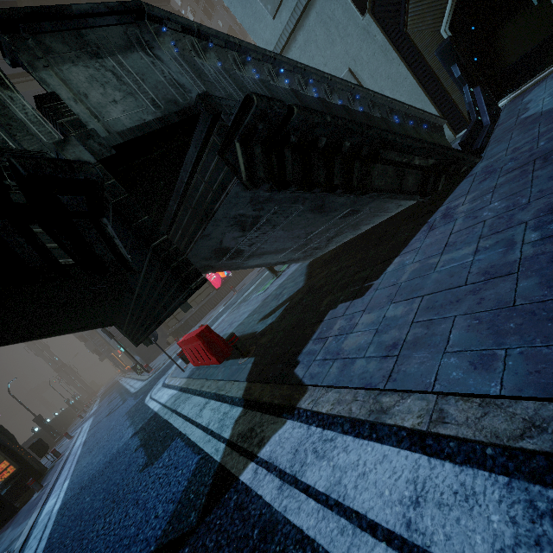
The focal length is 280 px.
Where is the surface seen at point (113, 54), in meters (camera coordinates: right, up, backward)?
(-1.50, 2.05, -2.55)

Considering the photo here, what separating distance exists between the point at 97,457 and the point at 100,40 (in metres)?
10.2

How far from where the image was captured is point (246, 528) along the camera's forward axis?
7.19ft

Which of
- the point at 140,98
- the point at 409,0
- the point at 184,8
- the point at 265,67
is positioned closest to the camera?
the point at 140,98

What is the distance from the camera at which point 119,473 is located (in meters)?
5.56

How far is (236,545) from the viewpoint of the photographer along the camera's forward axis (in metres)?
2.13

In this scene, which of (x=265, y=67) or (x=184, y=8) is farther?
(x=184, y=8)

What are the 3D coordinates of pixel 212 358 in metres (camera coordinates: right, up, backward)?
(-1.55, -1.99, -6.73)

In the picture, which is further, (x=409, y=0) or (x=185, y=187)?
(x=409, y=0)

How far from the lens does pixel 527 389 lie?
1526 millimetres

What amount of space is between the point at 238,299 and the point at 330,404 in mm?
13106

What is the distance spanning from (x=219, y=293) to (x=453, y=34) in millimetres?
19658

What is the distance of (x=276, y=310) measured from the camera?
6992 millimetres

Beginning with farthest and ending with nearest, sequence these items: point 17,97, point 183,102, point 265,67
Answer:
point 265,67, point 183,102, point 17,97

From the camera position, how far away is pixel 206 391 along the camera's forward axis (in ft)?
19.1

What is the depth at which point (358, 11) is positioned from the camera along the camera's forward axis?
26.1 ft

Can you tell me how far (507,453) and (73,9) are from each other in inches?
171

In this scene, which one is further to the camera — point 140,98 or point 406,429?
point 140,98

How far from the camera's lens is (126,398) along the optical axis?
15.0 meters

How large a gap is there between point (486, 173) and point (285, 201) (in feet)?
10.8

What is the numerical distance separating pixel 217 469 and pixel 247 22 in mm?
13074

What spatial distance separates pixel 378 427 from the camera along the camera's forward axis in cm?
211

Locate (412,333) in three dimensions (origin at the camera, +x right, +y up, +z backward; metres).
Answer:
(1.27, -0.54, -2.58)
